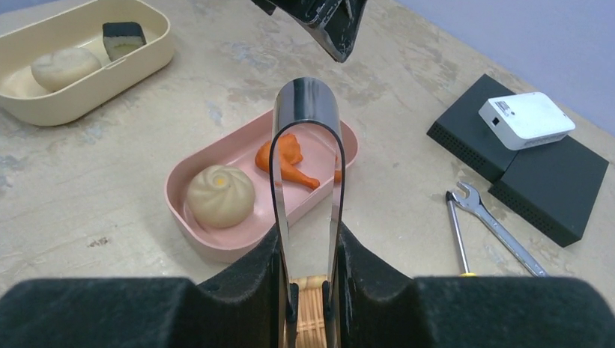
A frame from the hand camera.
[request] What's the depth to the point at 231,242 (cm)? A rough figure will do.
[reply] about 29 cm
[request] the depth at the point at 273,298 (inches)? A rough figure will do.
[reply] about 3 in
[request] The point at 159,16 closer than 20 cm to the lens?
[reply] no
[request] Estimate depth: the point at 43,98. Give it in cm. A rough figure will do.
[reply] about 30 cm
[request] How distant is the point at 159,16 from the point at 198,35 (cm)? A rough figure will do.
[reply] about 7 cm
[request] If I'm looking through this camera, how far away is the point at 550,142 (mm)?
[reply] about 413 mm
